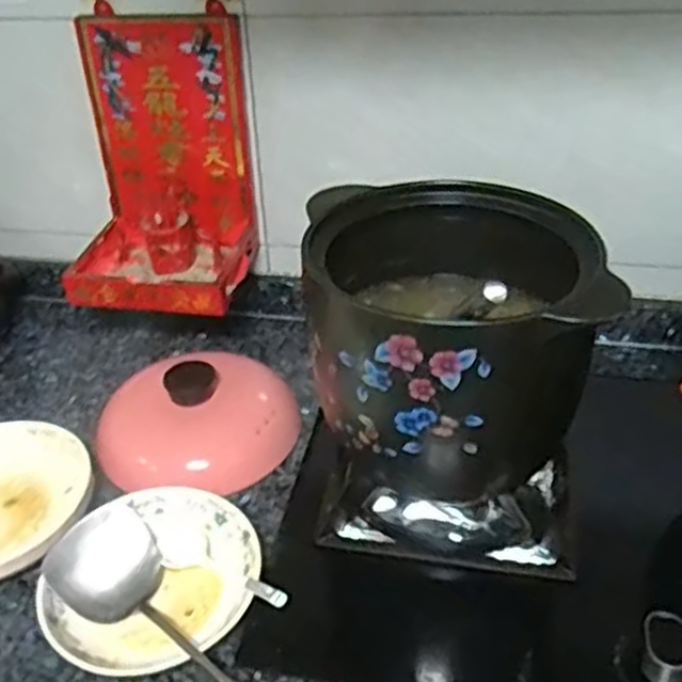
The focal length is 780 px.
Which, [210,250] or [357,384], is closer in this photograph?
[357,384]

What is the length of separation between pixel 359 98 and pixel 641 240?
0.396 m

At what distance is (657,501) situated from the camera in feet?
3.417

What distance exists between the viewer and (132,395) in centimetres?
94.0

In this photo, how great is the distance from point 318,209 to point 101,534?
14.44 inches

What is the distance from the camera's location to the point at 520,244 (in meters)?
0.835

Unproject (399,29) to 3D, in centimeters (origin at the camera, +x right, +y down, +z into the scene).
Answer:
(7.2, -38.0, 93.3)

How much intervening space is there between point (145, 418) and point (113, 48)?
45.1 centimetres

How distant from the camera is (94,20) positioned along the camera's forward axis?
0.917m

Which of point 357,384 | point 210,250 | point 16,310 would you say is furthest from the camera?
point 16,310

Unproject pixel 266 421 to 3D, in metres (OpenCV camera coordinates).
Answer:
(-0.085, 0.090, 0.890)

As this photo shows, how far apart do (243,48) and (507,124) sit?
0.338 metres

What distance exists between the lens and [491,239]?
0.828m

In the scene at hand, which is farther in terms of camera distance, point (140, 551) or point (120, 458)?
point (120, 458)

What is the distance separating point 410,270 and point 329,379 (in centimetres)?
20.6

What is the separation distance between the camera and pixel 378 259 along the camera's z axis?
81.4 centimetres

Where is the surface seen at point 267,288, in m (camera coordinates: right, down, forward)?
(-0.107, -0.076, 1.122)

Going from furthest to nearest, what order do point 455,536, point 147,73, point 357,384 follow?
point 147,73 > point 455,536 > point 357,384

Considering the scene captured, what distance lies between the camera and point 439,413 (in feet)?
2.104

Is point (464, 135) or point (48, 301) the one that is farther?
point (48, 301)

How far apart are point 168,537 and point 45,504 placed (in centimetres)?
15.4

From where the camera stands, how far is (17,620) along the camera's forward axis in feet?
2.387

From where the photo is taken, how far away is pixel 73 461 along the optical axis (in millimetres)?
874
